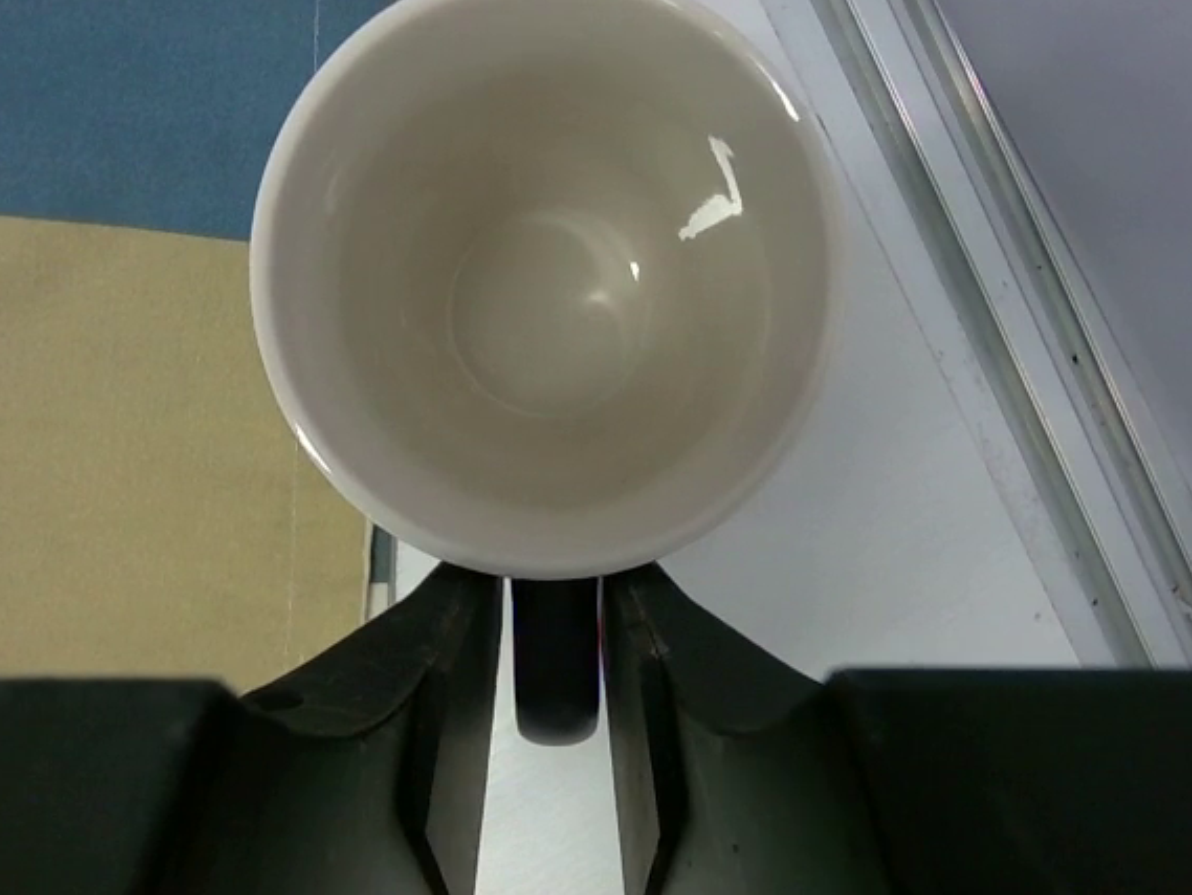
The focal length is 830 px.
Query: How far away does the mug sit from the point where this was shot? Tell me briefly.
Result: Depth: 15.1 centimetres.
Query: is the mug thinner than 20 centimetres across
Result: yes
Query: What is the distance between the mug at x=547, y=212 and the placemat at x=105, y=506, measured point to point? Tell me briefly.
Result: About 14.0 centimetres apart.
